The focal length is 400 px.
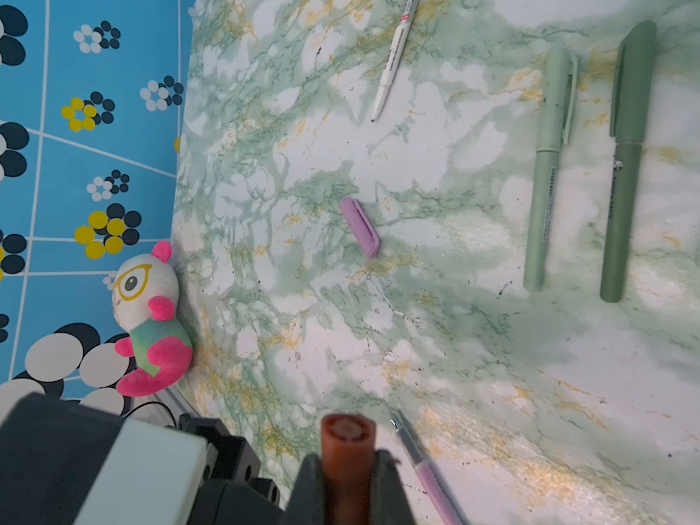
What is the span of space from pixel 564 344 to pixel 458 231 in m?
0.10

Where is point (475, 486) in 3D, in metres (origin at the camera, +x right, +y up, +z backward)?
(0.086, -0.143, -0.284)

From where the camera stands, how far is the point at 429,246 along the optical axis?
30.9 centimetres

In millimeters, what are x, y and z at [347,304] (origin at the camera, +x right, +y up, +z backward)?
(-2, -35, -369)

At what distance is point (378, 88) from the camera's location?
335mm

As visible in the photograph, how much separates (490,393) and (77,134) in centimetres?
65.7

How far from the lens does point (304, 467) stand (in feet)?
0.28

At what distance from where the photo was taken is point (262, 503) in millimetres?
155

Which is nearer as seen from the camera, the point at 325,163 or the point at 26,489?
the point at 26,489

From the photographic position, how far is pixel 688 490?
0.21 m

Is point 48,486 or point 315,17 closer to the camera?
point 48,486

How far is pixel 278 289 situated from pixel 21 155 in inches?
17.30

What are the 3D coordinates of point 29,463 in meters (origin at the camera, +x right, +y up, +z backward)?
(-0.069, -0.040, -0.086)

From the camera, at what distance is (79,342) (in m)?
0.67

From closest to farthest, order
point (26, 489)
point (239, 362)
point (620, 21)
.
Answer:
point (26, 489), point (620, 21), point (239, 362)

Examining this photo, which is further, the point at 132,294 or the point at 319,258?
the point at 132,294

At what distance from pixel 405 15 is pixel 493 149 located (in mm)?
131

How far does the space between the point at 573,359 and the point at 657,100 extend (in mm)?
140

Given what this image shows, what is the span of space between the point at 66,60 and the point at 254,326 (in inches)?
18.44

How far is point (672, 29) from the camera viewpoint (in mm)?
208

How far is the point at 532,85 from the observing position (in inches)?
10.12

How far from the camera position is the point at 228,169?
20.52 inches

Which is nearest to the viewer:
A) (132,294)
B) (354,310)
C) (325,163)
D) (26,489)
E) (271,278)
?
(26,489)
